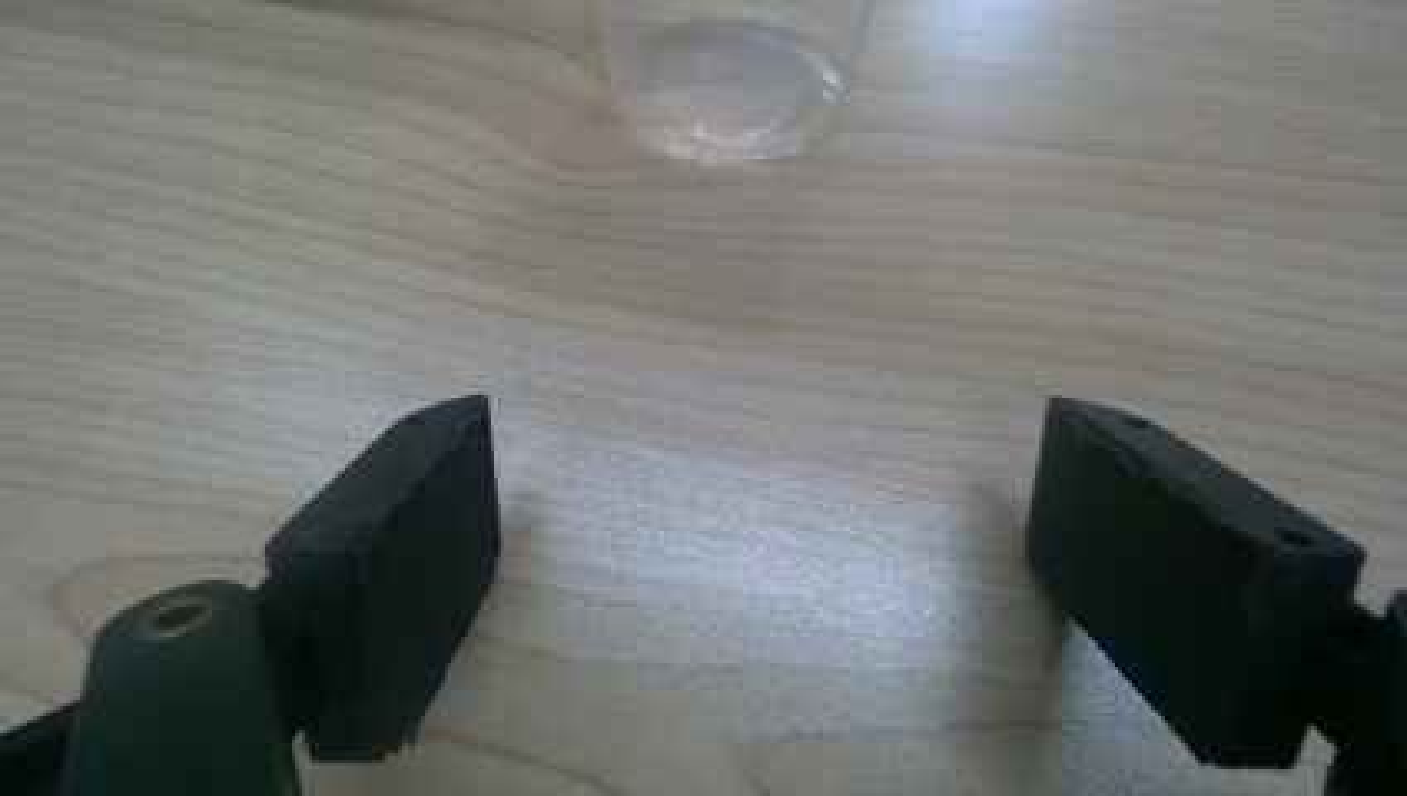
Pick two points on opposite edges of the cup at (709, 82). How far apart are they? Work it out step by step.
Physical size: about 5.1 cm
Edges: (612, 82), (851, 82)
Size in pixels = 851 - 612 = 239 px
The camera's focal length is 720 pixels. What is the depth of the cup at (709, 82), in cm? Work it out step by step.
Depth = focal length * physical size / size in pixels = 720 * 5.1 / 239 = 15.4 cm
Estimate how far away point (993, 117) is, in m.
0.148
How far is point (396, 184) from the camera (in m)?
0.140
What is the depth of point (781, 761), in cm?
9.2
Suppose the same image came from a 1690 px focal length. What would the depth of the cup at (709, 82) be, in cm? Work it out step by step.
Depth = focal length * physical size / size in pixels = 1690 * 5.1 / 239 = 36.1 cm
